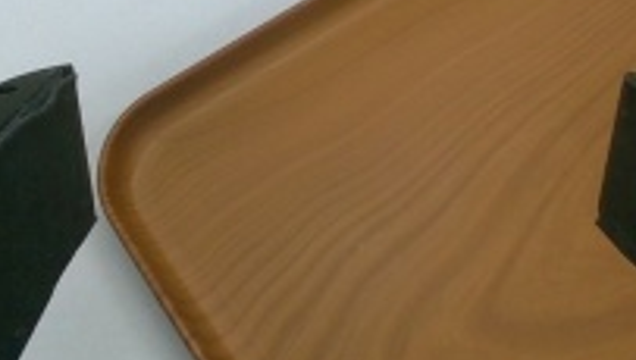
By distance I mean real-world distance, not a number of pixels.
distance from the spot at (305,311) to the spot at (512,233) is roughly 0.070 m
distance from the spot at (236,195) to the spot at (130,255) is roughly 0.039 m
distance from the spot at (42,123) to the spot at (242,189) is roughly 0.136 m
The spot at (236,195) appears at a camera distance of 0.224 m.
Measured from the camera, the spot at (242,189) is 0.225 m away.
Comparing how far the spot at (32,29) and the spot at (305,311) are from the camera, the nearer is the spot at (305,311).
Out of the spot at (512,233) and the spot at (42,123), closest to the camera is the spot at (42,123).
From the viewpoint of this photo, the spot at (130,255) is 0.206 m away.
